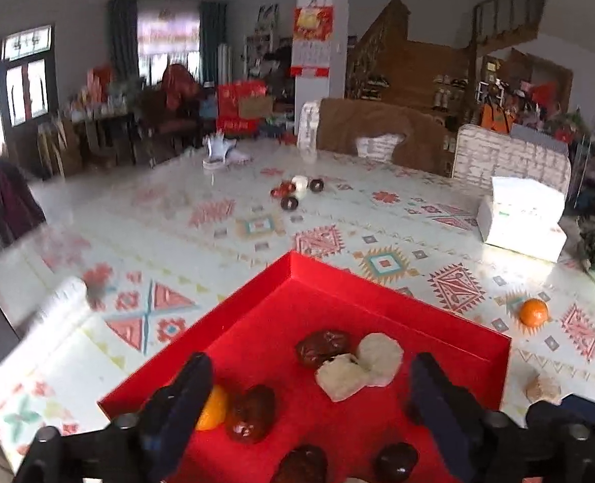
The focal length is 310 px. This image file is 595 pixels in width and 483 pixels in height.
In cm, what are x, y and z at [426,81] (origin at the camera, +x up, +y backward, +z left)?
(195.5, -315.2, -149.3)

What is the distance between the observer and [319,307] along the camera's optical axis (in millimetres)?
287

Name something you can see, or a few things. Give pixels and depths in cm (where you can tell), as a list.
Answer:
- white tissue box (522, 219): 36.2 cm
- red tray (415, 306): 24.9 cm
- white power strip (24, 355)

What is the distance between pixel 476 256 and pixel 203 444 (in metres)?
0.387

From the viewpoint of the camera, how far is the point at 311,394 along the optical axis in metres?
0.207

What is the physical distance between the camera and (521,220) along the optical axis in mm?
362

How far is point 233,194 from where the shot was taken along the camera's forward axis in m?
0.532

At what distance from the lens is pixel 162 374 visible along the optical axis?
204mm

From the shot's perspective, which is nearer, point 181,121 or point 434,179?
point 434,179

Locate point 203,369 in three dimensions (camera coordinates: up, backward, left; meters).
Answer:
(-0.044, -0.099, 0.033)

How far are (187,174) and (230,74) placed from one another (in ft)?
20.090

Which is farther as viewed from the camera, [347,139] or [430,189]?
[347,139]

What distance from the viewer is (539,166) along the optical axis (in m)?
0.708

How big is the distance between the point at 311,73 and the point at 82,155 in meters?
3.060

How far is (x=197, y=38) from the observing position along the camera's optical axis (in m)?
4.824

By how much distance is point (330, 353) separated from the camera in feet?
0.709

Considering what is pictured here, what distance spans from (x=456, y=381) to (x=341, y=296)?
5.31 inches

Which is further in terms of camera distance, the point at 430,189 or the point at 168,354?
the point at 430,189
